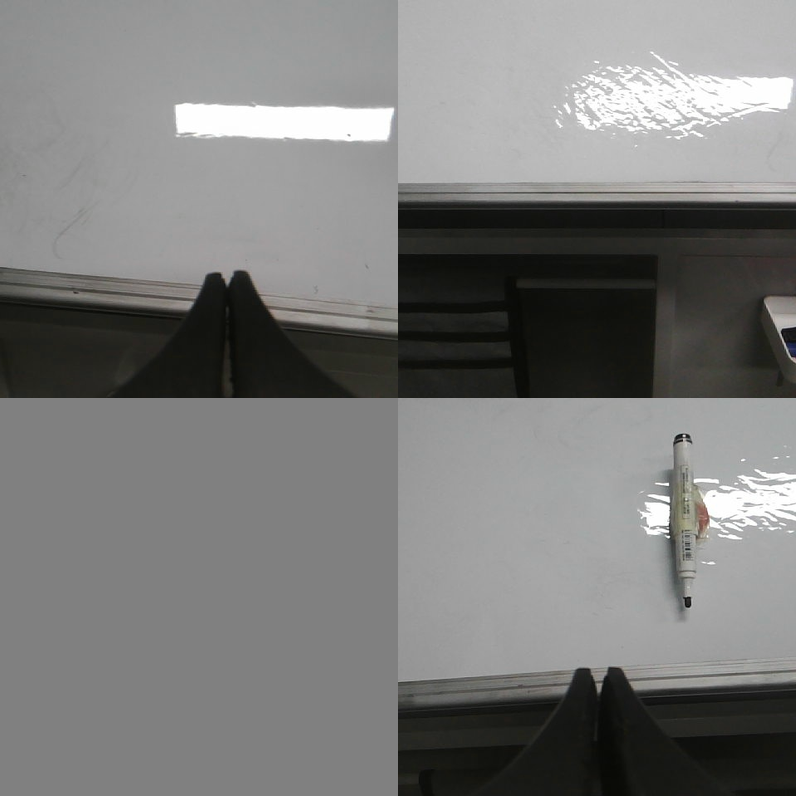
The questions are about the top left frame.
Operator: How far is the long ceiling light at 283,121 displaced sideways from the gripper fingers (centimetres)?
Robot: 4.5 right
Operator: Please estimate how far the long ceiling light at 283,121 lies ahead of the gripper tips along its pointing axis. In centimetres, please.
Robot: 21.0
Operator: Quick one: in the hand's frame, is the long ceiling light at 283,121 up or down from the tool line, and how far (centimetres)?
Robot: 1.1 up
